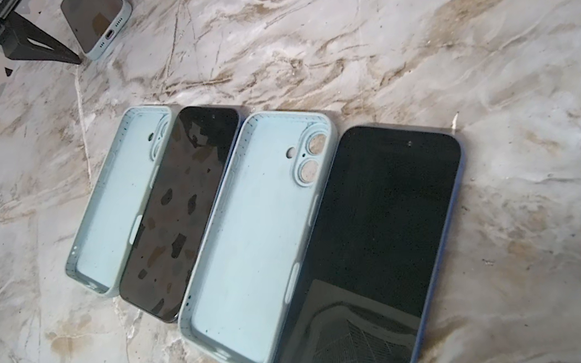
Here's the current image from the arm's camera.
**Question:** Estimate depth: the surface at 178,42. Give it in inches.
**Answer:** 14.2

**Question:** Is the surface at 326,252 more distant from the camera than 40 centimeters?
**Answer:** No.

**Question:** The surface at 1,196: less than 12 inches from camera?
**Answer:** No.

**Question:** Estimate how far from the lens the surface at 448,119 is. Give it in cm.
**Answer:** 20.1

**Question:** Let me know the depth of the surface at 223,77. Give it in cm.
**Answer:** 31.2

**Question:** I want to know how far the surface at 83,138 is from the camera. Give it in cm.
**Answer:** 39.5

